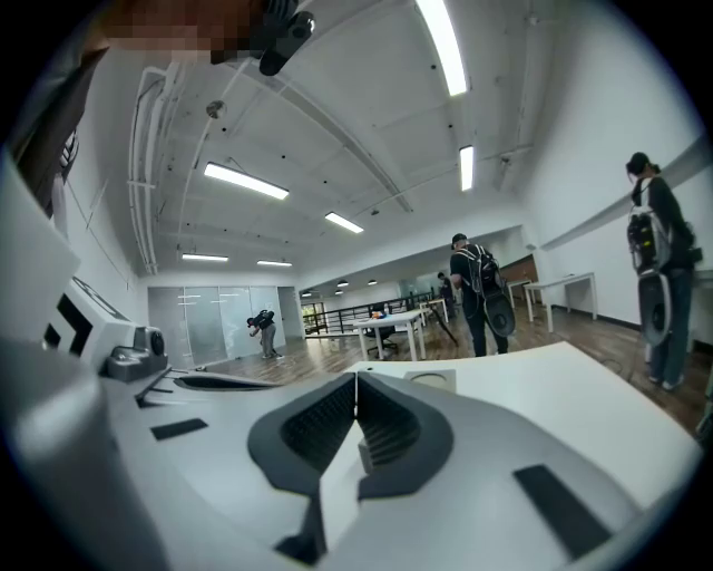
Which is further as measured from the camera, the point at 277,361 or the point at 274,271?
the point at 274,271

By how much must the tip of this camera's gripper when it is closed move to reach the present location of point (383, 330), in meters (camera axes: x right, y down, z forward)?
(0.457, 0.682, 2.828)

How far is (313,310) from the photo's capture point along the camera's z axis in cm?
579.2

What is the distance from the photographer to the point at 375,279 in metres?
5.623

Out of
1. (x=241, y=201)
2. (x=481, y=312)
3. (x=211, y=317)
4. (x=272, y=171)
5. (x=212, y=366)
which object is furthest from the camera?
(x=211, y=317)

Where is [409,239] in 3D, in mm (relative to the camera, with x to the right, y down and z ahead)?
(1375, -1361, 4341)

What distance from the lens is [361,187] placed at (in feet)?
10.978

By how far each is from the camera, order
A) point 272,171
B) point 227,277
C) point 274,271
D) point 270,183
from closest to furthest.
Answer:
1. point 270,183
2. point 272,171
3. point 227,277
4. point 274,271

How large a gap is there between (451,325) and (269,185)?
15.254ft

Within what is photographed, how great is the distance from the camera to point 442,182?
312.7cm

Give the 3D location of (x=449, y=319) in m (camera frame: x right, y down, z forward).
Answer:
(2.694, 0.888, 4.593)

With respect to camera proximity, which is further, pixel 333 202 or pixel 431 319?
pixel 431 319

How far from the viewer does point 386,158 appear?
2.479m

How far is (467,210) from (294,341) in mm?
6628

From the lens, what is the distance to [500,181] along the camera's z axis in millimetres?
2660

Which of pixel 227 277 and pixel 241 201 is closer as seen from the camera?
pixel 241 201

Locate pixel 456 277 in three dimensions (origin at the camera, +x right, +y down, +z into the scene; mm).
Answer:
(1058, -135, 1672)

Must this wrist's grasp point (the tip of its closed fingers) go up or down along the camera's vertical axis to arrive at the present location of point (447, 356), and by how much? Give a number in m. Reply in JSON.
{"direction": "down", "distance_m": 0.903}

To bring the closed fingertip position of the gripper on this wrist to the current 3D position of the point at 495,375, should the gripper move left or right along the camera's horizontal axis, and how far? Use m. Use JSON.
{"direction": "right", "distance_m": 0.363}

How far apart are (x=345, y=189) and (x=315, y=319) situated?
13.557 ft

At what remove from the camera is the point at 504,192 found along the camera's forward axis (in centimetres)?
292.8

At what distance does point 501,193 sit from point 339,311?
224.44 inches

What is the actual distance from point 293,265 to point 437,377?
6.712m

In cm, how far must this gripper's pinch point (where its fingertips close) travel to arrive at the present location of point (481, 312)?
202.2

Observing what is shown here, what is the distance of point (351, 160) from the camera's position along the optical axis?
2.533 m

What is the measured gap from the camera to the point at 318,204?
3.677 meters

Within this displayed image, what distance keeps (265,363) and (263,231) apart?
11.506 feet
